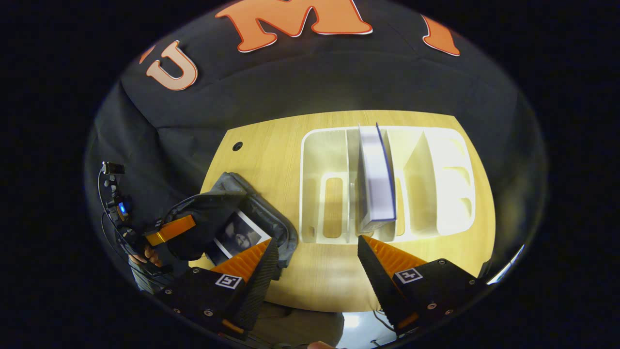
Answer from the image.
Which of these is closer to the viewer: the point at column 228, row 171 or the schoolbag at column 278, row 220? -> the schoolbag at column 278, row 220
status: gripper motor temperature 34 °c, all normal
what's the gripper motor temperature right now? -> the gripper motor is at 34 °c.
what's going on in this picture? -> a fisheye view shows a two-fingered gripper over a wooden table with a dark bag and a white divided holder that has something upright in it.
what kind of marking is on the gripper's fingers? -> black and white square tags
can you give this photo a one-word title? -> tabletop
